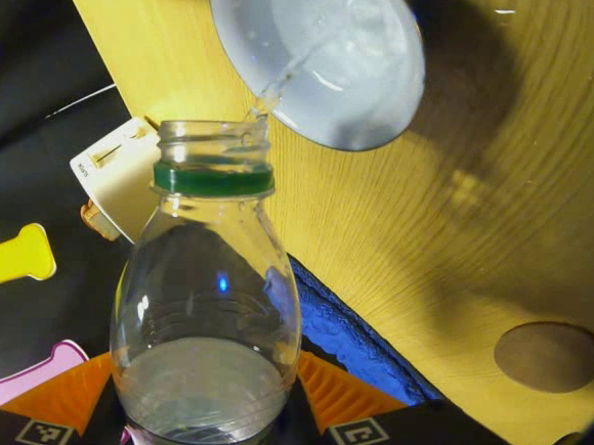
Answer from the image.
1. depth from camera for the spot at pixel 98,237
about 52.1 centimetres
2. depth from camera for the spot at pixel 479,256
about 17.4 centimetres
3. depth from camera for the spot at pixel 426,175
about 16.8 centimetres
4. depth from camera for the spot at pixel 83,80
about 57.8 centimetres
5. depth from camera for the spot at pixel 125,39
about 32.2 centimetres
